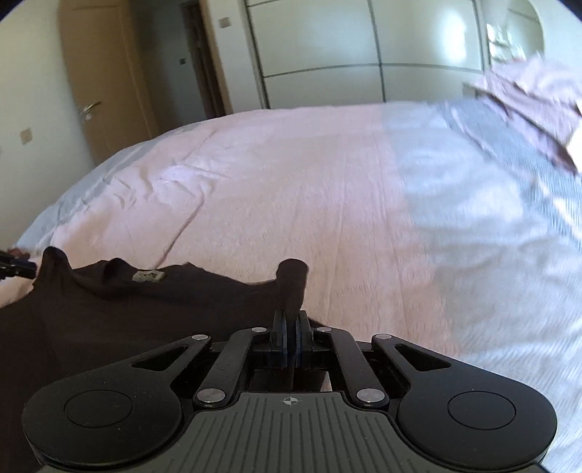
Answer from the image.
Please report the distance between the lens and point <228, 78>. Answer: ~1.795 m
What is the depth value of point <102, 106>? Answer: ~1.529 m
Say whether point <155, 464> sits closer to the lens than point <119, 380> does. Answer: yes
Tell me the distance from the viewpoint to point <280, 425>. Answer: ~0.046 m
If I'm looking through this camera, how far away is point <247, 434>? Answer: ~0.043 m
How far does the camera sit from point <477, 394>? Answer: ~0.049 m
